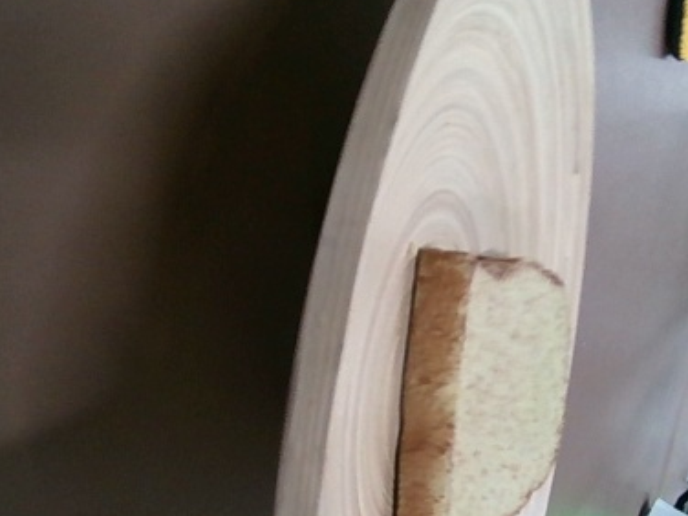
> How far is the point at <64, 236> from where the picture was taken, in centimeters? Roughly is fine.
~15 cm.
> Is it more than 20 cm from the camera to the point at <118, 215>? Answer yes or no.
No.
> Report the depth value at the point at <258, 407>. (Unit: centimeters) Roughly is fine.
~22 cm.
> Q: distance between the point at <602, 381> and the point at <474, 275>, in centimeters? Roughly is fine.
~47 cm.
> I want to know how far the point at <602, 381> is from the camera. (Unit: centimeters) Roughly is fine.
~63 cm.
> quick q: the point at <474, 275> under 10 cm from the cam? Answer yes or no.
No.
